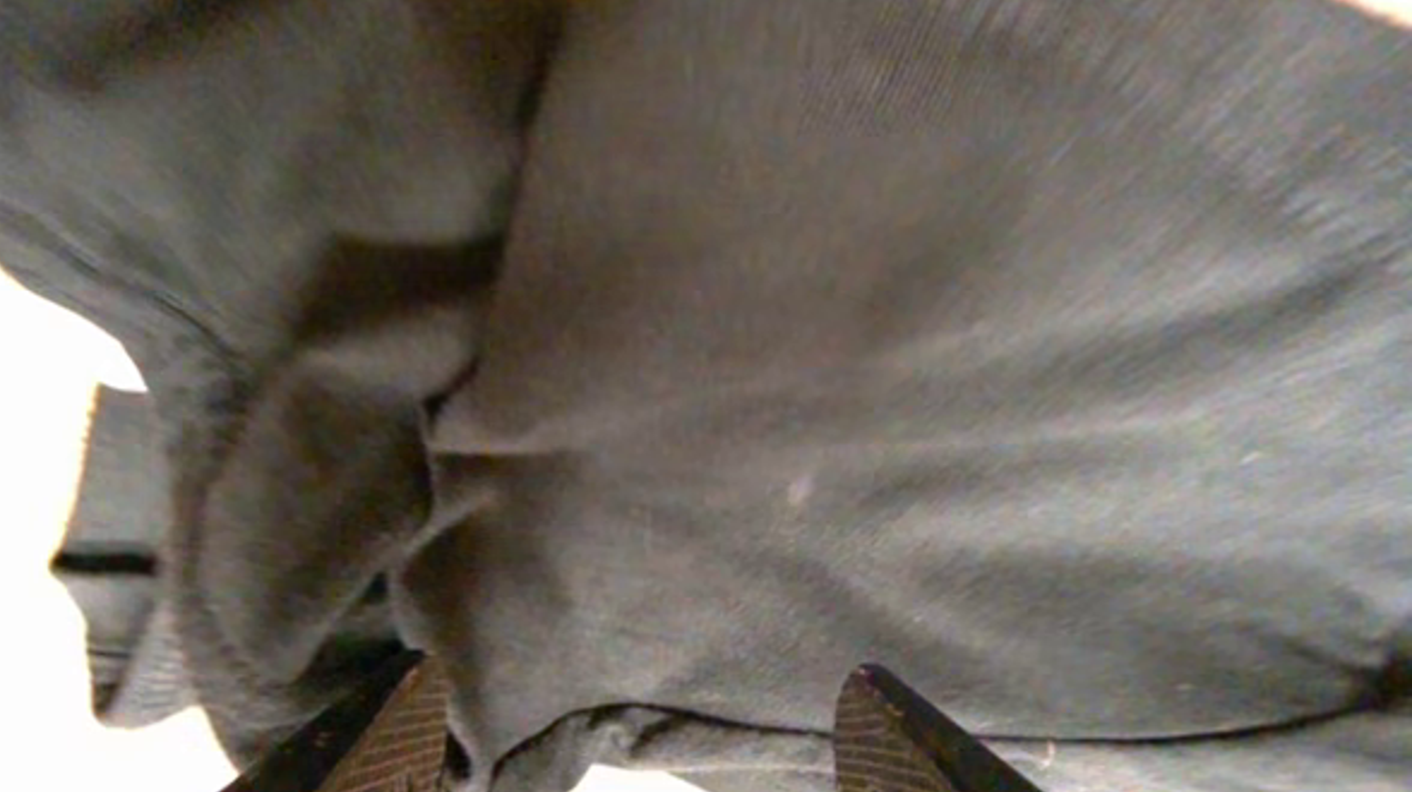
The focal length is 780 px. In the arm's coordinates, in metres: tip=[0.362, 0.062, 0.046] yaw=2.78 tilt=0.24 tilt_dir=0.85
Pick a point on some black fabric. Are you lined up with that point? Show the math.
Black fabric: pixel (791, 330)
Going straight down, the gripper lands at: (668, 415)
Offset right in the image: about 0.019 m
Offset up in the image: about 0.019 m
Image right, in the arm's axes = (cos(yaw), sin(yaw)) = (cos(2.78), sin(2.78)) = (-0.935, 0.354)
Image up, in the arm's axes = (-sin(yaw), cos(yaw)) = (-0.354, -0.935)
Move = offset right * image right + offset up * image up = 0.019 * (-0.935, 0.354) + 0.019 * (-0.354, -0.935) = (-0.024, -0.011) m
New position = tip + move = (0.362, 0.062) + (-0.024, -0.011) = (0.338, 0.051) m
Length of the move = sqrt((-0.024)^2 + (-0.011)^2) = 0.026 m
Lined up (within 0.02 m)? 0.026 >= 0.02, so no
